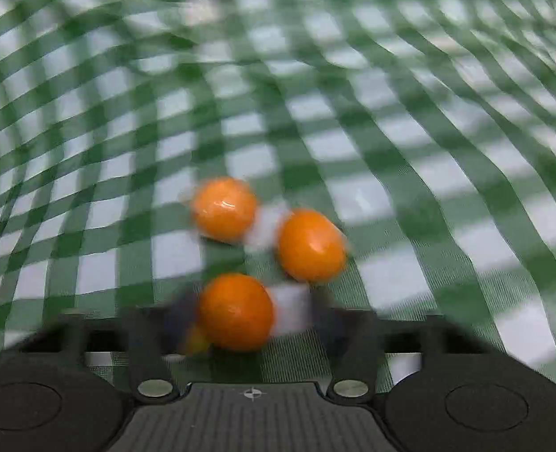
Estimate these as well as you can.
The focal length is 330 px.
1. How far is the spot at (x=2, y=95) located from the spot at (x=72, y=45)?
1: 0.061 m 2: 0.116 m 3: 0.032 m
2
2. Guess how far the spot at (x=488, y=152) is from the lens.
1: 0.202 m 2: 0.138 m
1
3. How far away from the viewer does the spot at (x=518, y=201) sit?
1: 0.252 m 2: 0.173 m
2
